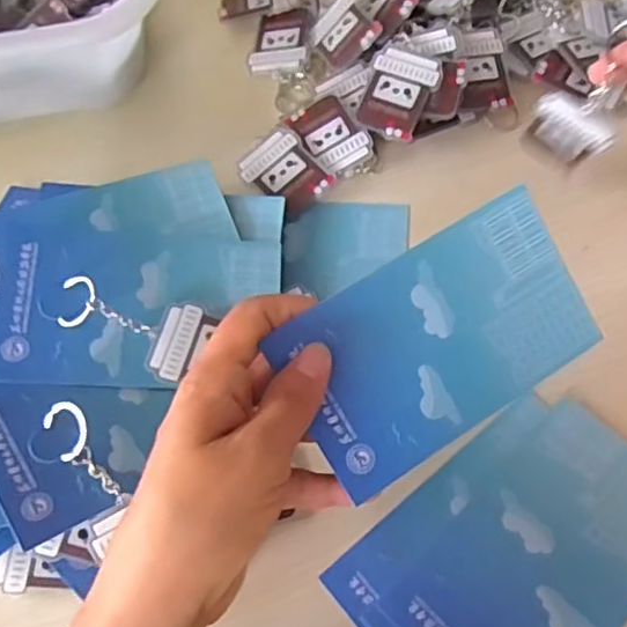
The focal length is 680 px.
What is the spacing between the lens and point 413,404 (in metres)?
0.281

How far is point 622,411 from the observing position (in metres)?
0.337

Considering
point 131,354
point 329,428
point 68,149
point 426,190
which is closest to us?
point 329,428

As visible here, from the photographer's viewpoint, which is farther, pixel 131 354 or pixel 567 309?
pixel 131 354

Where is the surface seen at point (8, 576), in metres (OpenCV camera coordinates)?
(-0.135, 0.117, 0.306)

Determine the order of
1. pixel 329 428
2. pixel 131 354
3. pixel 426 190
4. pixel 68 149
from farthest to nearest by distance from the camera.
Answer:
1. pixel 68 149
2. pixel 426 190
3. pixel 131 354
4. pixel 329 428

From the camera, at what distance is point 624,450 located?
305 mm

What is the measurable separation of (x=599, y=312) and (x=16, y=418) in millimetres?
292

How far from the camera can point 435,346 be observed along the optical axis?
28.3 cm

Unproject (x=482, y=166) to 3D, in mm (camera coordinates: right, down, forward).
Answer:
(97, -84, 385)

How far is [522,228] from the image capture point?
0.289 meters

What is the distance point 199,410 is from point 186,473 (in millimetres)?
24

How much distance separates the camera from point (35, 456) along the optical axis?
30.0 centimetres

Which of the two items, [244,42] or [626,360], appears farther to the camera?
[244,42]

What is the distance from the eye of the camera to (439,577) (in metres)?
0.291

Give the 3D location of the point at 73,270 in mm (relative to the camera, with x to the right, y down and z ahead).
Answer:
(-118, -21, 343)

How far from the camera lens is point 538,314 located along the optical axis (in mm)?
290

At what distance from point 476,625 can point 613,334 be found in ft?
0.545

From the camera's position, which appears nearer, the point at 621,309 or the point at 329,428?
the point at 329,428

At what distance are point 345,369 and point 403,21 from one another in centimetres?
24.5

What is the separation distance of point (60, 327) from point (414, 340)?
17.0 centimetres

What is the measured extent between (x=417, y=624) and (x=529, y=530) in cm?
6.4

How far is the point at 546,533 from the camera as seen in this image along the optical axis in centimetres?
29.3
